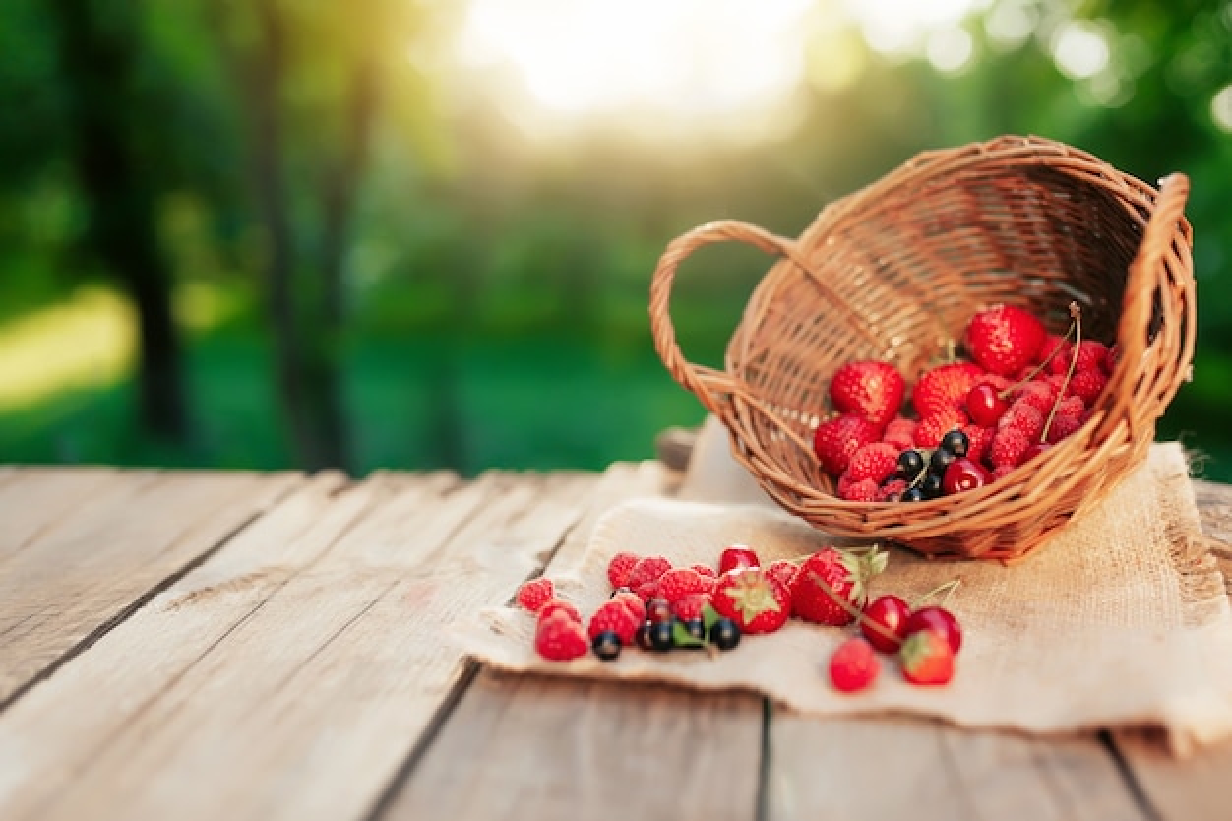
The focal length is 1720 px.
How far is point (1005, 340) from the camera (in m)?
0.80
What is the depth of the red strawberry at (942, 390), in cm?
79.0
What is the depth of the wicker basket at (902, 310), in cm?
80.1
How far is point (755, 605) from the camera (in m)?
0.67
